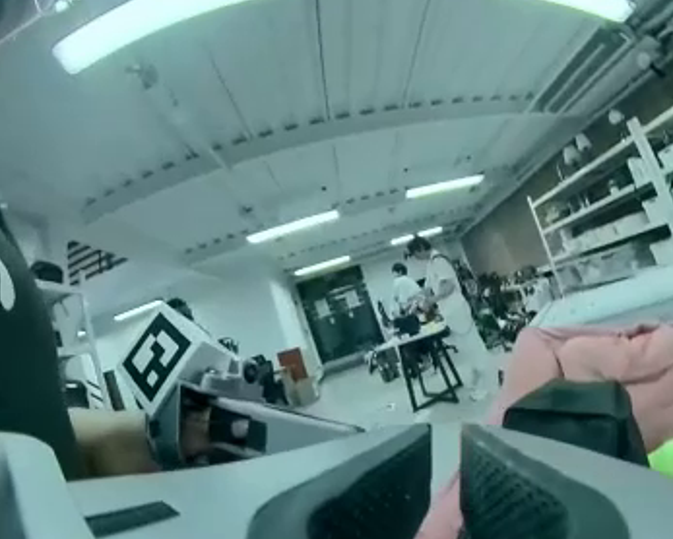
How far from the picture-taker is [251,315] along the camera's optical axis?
493.5 centimetres

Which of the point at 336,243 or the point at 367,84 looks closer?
the point at 367,84

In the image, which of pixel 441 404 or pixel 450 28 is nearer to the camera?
pixel 450 28

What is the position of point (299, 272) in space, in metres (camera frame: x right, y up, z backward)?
(-0.634, -0.048, -5.260)

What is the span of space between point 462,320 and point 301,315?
3174mm

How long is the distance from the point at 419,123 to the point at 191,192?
259.3cm

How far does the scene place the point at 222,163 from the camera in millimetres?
2801

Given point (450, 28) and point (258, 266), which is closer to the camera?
point (450, 28)

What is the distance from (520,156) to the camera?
13.533 ft

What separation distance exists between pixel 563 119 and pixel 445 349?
3.54 meters

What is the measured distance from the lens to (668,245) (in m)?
1.53

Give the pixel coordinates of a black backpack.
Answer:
(590,412)

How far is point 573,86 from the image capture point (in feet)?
7.20

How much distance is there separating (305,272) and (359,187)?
1757 mm

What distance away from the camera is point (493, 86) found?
2.57 meters

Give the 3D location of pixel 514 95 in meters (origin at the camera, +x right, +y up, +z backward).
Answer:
(1.906, 2.114, -2.718)

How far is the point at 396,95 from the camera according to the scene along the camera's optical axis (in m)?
2.65

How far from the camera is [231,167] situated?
292.9cm
